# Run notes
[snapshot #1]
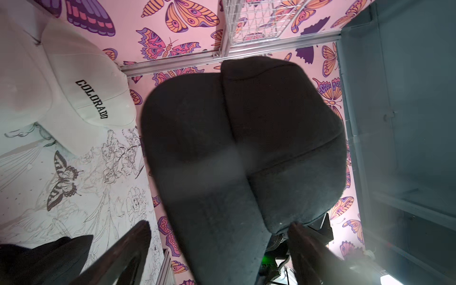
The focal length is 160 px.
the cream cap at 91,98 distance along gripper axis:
24.4cm
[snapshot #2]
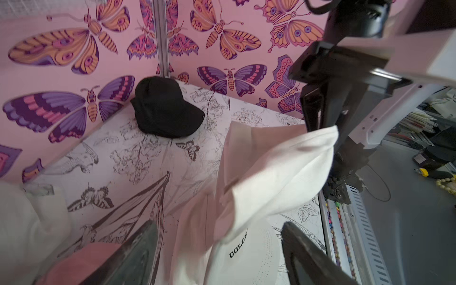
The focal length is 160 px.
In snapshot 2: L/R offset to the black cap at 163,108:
17.3cm left
